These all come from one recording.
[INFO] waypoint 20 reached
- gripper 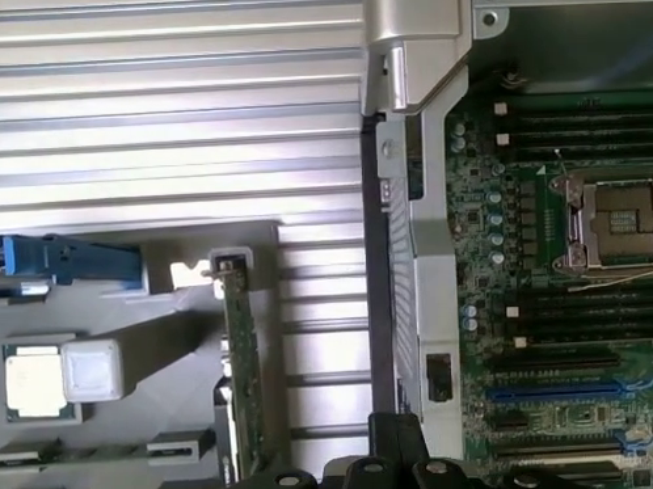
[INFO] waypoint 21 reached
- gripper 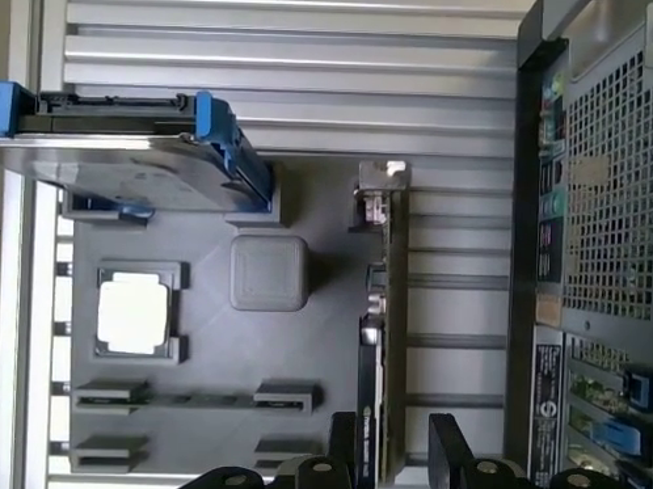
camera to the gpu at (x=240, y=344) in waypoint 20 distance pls 316 millimetres.
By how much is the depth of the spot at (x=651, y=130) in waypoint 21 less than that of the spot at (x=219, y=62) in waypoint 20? 193 millimetres.
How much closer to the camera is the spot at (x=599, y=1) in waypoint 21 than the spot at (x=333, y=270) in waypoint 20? 100 millimetres.
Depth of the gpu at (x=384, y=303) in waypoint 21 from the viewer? 257 millimetres.
